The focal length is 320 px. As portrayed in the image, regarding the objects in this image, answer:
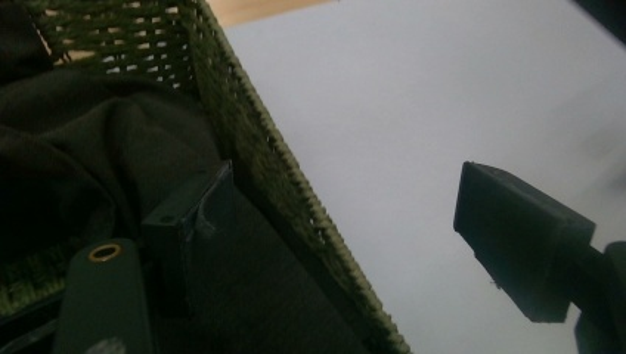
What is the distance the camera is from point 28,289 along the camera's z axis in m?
0.21

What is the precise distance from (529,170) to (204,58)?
13.55 inches

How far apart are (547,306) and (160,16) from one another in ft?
0.90

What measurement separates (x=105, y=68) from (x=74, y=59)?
0.063 feet

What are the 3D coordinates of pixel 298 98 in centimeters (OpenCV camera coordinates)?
(-1.2, -7.8, 32.0)

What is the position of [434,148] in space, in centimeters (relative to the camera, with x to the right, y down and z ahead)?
(12.7, -2.9, 32.9)

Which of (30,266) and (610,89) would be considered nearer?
(30,266)

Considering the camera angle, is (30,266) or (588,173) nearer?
(30,266)

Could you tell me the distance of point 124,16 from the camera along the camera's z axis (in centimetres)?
22.8

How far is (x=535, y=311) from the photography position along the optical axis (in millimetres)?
72

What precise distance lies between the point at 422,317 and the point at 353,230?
8.7cm

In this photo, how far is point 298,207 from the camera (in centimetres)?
16.5

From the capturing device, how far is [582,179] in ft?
1.17

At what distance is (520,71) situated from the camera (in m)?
0.41

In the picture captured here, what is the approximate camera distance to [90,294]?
5.7cm

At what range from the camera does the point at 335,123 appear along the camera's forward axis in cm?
31.6

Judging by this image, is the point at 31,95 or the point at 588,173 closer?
the point at 31,95

